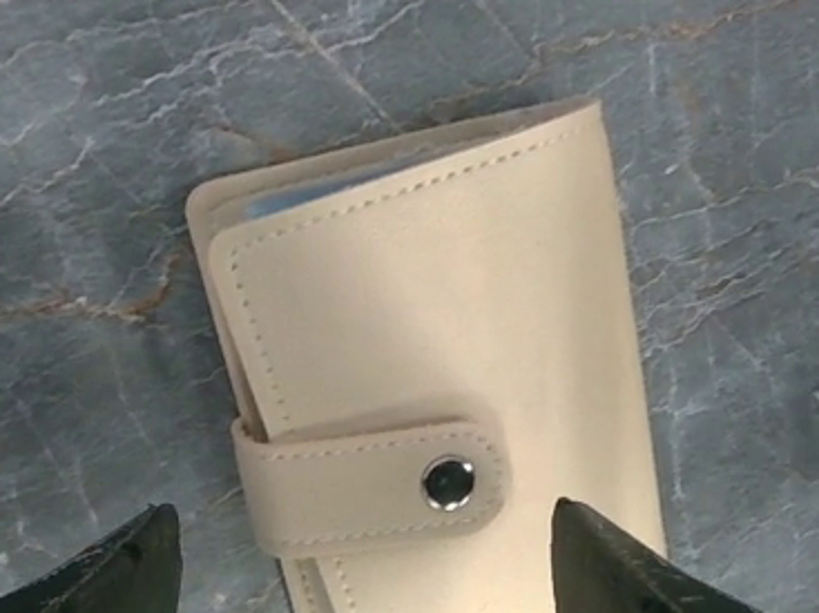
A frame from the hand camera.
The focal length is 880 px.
gap between jaw tips and the credit cards near (297,199)? Measure in cm. Round it.
around 6 cm
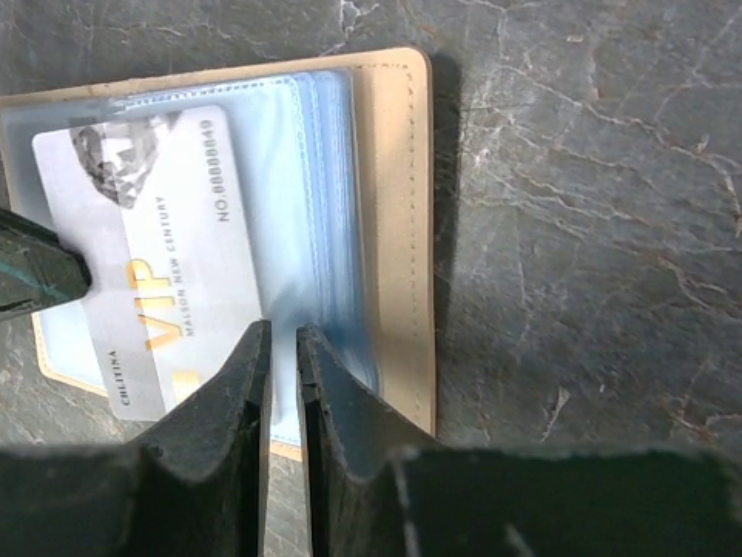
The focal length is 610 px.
gap between jaw tips and the whitish credit card near (158,233)? Measure in cm. Round it.
around 4 cm
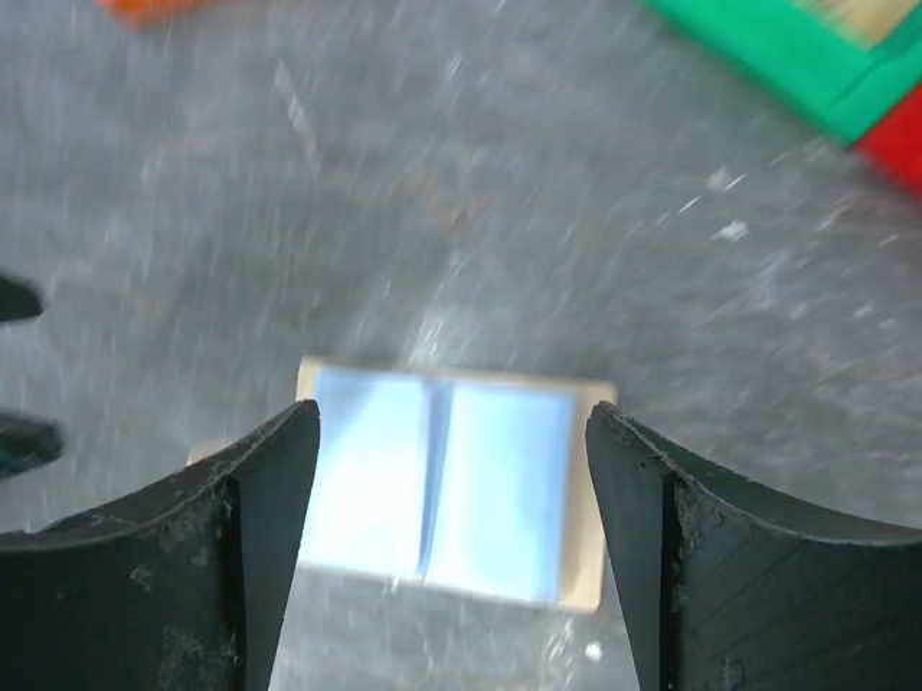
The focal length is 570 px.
gap between jaw tips and the holder near (454,482)? Measure in cm. Round it.
around 13 cm
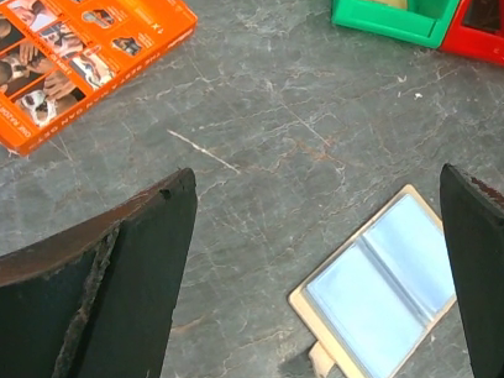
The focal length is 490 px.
gap between jaw tips and the orange picture packet near (46,43)? Measure in cm. Round it.
around 31 cm
